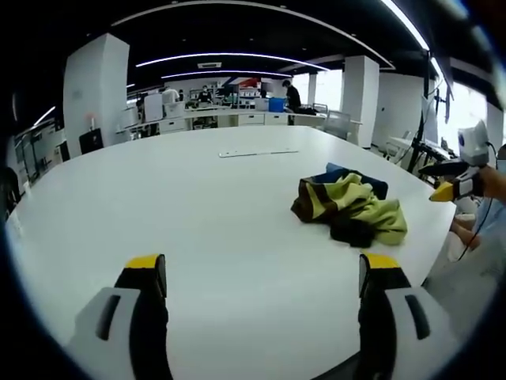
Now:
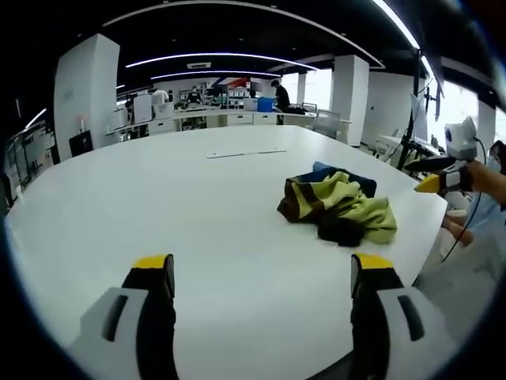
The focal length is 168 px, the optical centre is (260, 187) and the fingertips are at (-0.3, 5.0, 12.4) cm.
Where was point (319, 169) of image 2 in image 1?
[332, 170]
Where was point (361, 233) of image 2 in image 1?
[372, 235]
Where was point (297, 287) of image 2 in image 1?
[308, 287]
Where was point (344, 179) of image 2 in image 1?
[356, 180]
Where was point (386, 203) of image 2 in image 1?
[397, 205]
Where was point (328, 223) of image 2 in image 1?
[340, 224]
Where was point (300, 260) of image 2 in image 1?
[312, 260]
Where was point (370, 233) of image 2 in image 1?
[381, 234]
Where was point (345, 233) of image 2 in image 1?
[356, 234]
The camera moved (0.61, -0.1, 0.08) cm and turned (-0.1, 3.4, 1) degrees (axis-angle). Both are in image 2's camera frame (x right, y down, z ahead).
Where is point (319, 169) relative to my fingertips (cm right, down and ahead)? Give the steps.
Same point in image 1: (332, 170)
Lens distortion: small
Without the rotation = (332, 170) rotated by (0.1, -3.4, -1) degrees = (320, 169)
Shift in x = 320 - 319 = 1 px, too small to triangulate
Estimated depth: about 31.8 cm
Right of the camera: about 11.8 cm
Down from the camera: about -3.5 cm
From the fingertips = (right, down, depth) - fingertips = (11.8, -3.5, 31.8) - (-0.3, 5.0, 12.4) = (12.1, -8.5, 19.4) cm
Between the fingers? no
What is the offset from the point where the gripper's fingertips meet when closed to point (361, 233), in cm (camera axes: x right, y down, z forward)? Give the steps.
Same point in image 1: (372, 235)
Lens distortion: too large to triangulate
Estimated depth: about 24.0 cm
Right of the camera: about 17.3 cm
Down from the camera: about 7.9 cm
From the fingertips = (right, down, depth) - fingertips = (17.3, 7.9, 24.0) - (-0.3, 5.0, 12.4) = (17.6, 2.9, 11.6) cm
Between the fingers? no
